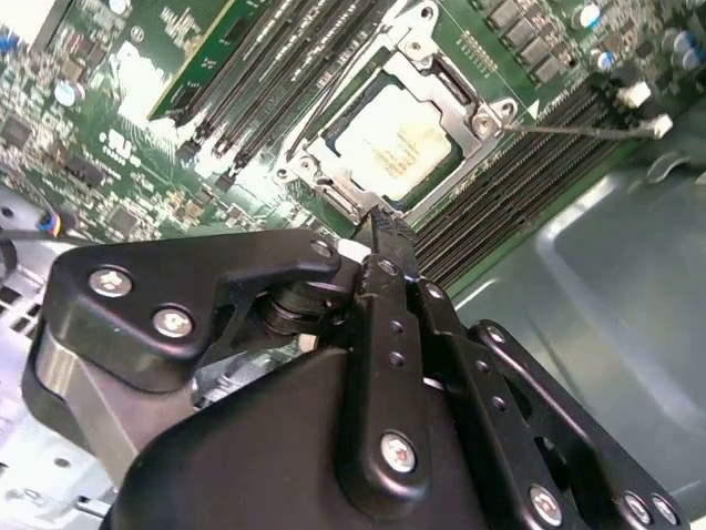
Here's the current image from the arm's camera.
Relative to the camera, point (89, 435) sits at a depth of 7cm.
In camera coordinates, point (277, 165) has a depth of 21cm.
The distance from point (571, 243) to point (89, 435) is 21cm.
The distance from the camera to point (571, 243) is 22cm.
